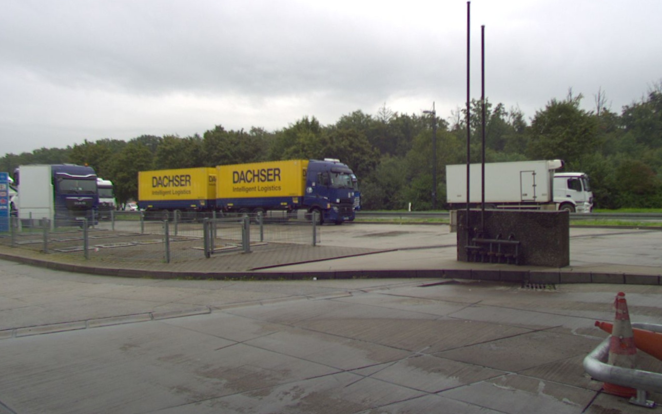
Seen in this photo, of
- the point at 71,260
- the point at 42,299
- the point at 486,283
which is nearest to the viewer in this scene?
the point at 42,299

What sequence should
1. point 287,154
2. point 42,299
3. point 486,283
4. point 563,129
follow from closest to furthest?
point 42,299 < point 486,283 < point 563,129 < point 287,154

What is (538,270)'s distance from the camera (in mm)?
9156

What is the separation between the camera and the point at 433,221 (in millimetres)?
30745

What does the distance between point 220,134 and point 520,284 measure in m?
60.5

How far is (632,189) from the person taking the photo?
3988 cm

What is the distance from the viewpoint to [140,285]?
969cm

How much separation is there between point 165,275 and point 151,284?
554 millimetres

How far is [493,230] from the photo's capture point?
401 inches

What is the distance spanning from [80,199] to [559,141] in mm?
35306

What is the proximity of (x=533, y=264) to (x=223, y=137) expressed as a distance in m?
58.4

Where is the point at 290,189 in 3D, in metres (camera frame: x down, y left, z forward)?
(-1.07, 2.54, 32.21)

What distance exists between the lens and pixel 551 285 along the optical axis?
28.6ft

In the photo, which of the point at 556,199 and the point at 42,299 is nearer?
the point at 42,299

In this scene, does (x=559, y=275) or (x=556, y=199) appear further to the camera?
(x=556, y=199)

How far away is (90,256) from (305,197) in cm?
1899

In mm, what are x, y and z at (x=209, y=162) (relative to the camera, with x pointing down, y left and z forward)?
(-5146, 14178, 60777)

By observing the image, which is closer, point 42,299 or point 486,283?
point 42,299

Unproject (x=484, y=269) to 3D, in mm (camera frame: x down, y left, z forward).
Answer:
(1139, -2878, 9492)

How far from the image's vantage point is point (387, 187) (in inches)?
2098

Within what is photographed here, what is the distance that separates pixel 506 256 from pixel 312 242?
20.1ft

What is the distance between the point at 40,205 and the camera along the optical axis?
77.2 ft

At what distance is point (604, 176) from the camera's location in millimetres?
39377
